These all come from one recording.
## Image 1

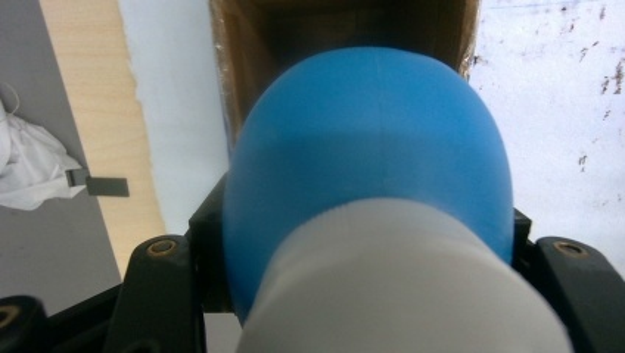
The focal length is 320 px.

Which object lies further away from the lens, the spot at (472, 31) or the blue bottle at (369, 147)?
The spot at (472, 31).

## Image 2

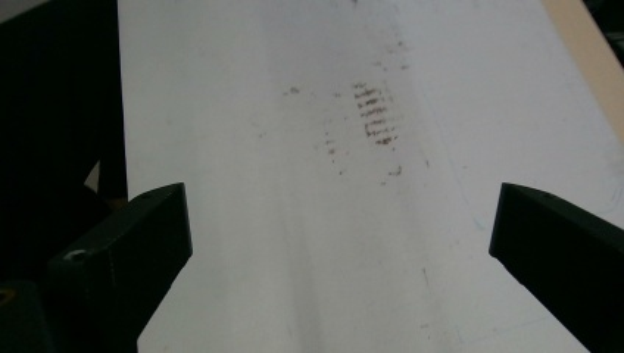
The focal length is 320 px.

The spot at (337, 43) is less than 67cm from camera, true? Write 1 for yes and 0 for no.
1

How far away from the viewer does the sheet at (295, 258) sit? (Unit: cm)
27.2cm.

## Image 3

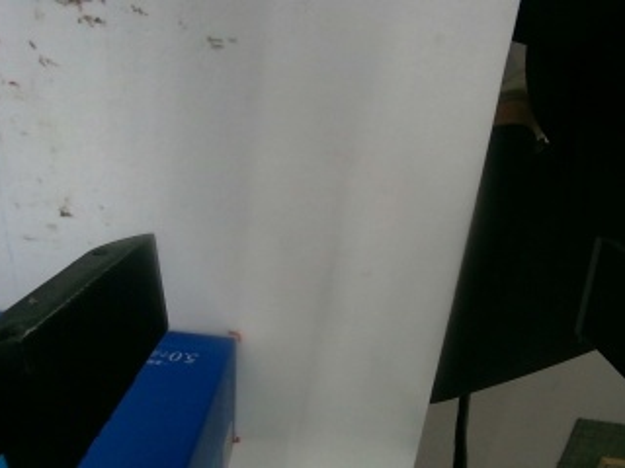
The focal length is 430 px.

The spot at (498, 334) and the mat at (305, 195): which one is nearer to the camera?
The mat at (305, 195).

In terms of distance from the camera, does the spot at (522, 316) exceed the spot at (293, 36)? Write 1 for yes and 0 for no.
1

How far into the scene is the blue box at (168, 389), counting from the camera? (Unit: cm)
24.6cm.

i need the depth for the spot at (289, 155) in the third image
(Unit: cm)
25.6cm.

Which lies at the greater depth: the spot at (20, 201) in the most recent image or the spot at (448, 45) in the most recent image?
The spot at (20, 201) in the most recent image.

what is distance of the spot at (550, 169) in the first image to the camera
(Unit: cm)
30.5cm.

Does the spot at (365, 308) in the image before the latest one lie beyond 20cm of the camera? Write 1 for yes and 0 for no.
1

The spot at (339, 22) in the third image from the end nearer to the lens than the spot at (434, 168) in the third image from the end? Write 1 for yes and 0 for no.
0

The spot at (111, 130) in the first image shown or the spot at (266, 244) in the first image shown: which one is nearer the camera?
The spot at (266, 244) in the first image shown.

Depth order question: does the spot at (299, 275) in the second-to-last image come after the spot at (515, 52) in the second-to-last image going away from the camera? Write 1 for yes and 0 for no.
0

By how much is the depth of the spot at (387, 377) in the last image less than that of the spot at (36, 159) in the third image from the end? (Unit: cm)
70.3cm.

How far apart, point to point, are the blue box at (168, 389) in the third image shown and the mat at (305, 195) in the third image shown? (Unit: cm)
13.9cm.

